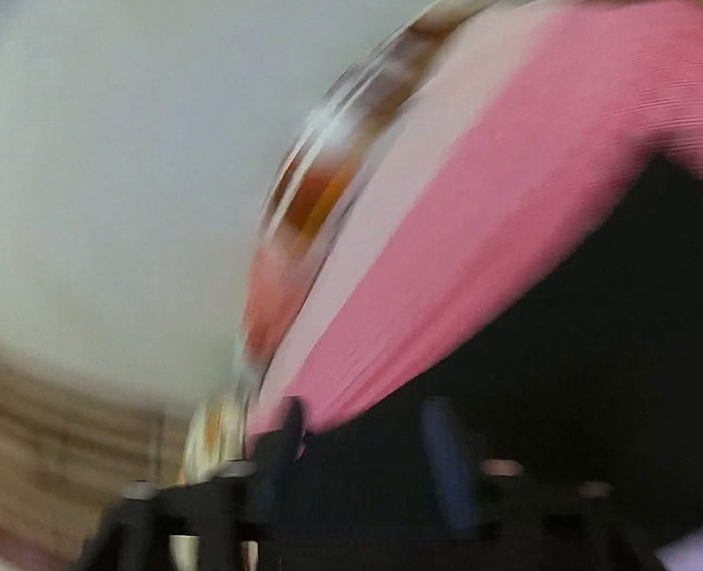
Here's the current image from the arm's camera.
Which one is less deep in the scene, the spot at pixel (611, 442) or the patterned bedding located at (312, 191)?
The spot at pixel (611, 442), by the look of it.

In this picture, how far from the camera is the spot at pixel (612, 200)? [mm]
Roughly 148 millimeters.

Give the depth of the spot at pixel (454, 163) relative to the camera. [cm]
Somewhere near 31.9 centimeters.

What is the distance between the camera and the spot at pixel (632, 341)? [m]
Somewhere near 0.120 meters.

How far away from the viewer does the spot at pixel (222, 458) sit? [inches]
The spot at pixel (222, 458) sits about 32.6 inches away.

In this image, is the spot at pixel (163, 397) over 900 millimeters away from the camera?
yes

